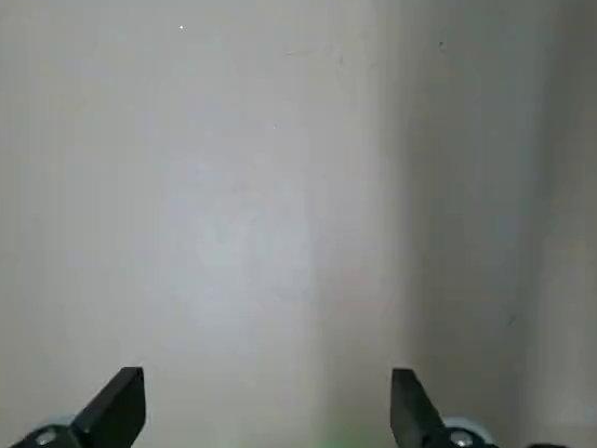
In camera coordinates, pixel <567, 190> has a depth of 56.1 centimeters.
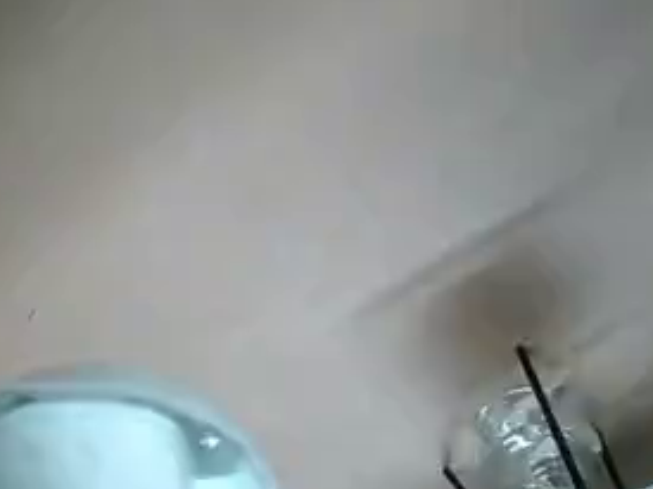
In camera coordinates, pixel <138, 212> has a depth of 48.1 centimeters.
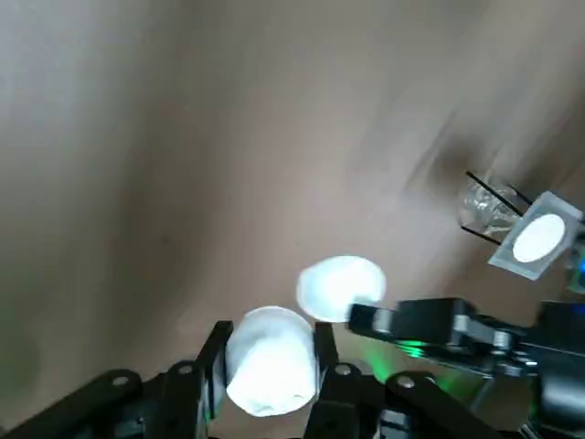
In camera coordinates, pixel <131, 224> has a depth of 48.0 centimeters.
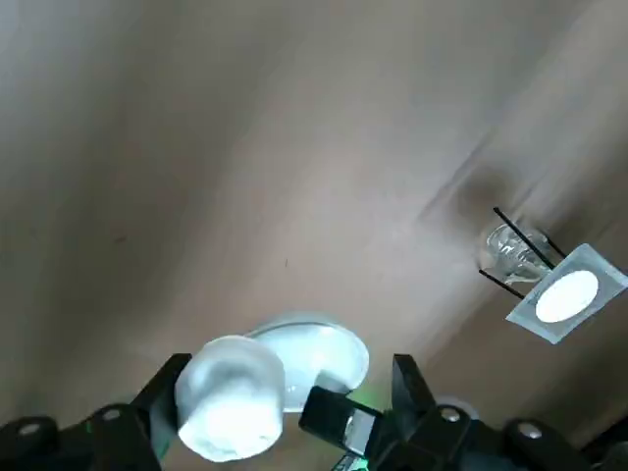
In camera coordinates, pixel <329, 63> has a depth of 38.7 centimeters.
